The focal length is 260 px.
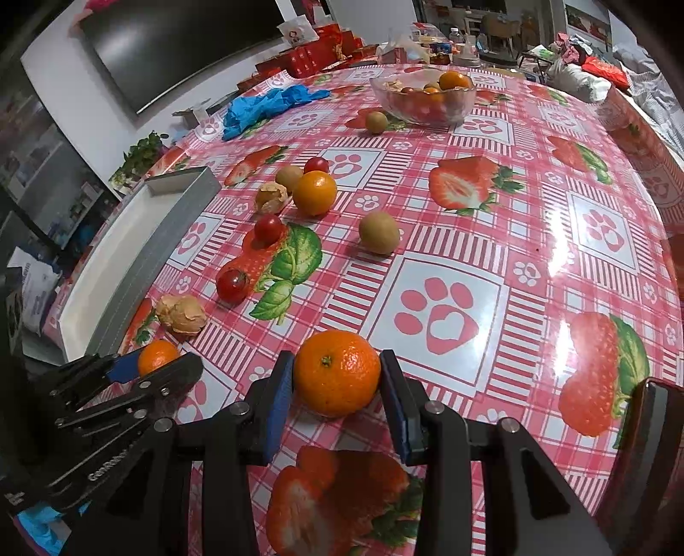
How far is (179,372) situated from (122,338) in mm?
141

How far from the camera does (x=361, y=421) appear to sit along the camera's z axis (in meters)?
0.119

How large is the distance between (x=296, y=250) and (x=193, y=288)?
100mm

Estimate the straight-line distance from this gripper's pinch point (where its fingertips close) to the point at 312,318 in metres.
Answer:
0.039

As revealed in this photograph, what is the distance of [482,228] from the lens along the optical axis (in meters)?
0.156

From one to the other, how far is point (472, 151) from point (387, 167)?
0.290 feet

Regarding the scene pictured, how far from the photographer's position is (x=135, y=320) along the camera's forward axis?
214mm

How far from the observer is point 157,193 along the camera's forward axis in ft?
1.165

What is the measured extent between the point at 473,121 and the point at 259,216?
0.878 ft

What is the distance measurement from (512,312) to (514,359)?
2.7cm

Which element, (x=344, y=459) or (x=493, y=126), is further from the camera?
(x=493, y=126)

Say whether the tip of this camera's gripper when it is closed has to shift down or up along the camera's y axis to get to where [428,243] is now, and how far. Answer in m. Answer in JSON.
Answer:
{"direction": "up", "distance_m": 0.068}

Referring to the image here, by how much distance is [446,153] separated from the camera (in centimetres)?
20.8

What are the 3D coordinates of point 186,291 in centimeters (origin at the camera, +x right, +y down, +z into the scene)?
(-13.3, -0.1, 20.7)

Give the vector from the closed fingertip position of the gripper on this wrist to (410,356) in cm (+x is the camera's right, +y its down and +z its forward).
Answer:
(3.8, -0.3, 0.1)

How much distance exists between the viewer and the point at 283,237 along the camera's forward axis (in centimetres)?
20.3

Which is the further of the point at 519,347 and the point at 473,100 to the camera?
the point at 473,100

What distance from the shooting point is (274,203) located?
205 millimetres

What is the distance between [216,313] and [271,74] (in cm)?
185.7

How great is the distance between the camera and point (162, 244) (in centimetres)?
22.9

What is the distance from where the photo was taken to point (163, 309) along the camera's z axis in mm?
175

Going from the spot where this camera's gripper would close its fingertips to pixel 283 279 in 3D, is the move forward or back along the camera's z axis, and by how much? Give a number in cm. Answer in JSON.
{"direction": "forward", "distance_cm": 5.1}

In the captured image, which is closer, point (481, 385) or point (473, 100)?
point (481, 385)

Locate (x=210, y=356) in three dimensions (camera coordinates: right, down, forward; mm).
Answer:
(-87, 44, 165)

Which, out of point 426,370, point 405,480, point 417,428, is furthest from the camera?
point 426,370

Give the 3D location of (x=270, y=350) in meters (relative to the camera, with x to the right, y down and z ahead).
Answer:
(-0.040, 0.035, 0.155)

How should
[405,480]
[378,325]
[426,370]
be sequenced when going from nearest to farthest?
1. [405,480]
2. [426,370]
3. [378,325]
